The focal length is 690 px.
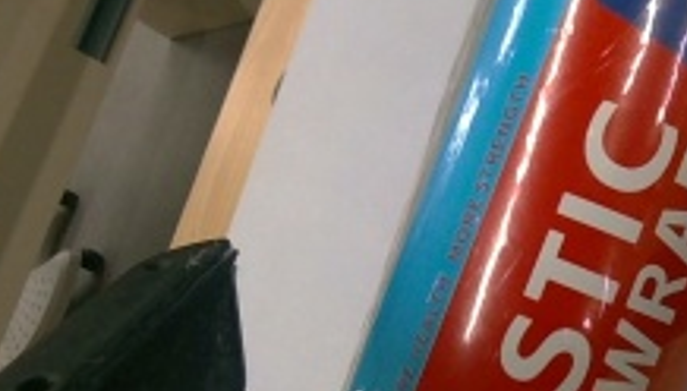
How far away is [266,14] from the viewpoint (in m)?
0.54

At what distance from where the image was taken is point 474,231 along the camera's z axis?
0.08m

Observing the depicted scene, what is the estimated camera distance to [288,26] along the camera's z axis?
1.646 ft

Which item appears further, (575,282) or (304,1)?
(304,1)

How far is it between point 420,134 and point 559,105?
0.28 meters

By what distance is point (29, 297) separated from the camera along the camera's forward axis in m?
1.69

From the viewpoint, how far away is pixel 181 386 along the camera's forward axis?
0.08 metres

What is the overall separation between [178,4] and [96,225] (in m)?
0.56

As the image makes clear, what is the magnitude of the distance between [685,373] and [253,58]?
0.48 meters

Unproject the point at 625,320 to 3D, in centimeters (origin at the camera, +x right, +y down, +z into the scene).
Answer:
(3.2, 1.4, 7.4)

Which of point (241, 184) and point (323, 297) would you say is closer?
point (323, 297)

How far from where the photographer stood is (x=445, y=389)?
0.08m

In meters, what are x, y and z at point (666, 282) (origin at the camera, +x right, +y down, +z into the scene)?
(0.038, 0.010, 0.074)

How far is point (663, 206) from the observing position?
74 millimetres

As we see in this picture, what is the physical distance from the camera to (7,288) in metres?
1.31

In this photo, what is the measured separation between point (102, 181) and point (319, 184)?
5.180 ft

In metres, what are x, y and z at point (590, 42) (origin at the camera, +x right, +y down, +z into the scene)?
(0.029, -0.018, 0.077)

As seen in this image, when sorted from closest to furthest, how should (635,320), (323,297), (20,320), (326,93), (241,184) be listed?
1. (635,320)
2. (323,297)
3. (326,93)
4. (241,184)
5. (20,320)

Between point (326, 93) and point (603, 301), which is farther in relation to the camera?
point (326, 93)

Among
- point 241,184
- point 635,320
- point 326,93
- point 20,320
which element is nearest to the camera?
point 635,320

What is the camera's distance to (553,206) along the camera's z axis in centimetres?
7.6

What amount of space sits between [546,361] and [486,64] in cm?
3.7

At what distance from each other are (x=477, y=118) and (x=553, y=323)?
0.03 metres
